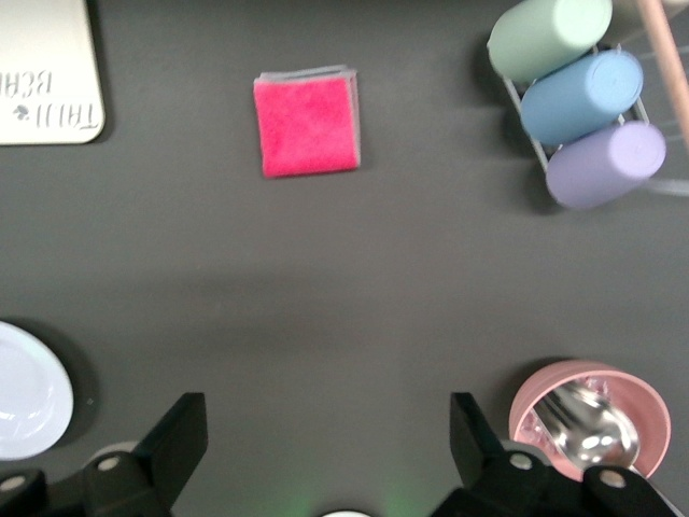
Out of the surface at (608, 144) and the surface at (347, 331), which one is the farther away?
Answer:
the surface at (347, 331)
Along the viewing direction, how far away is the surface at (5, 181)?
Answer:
54.7 cm
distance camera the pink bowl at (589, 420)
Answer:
55.1 cm
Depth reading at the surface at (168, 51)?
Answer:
50.4 cm
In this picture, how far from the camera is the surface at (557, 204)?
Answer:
54.2 cm
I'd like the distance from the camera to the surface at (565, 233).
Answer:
55.2 cm
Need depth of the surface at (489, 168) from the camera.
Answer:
53.2 cm
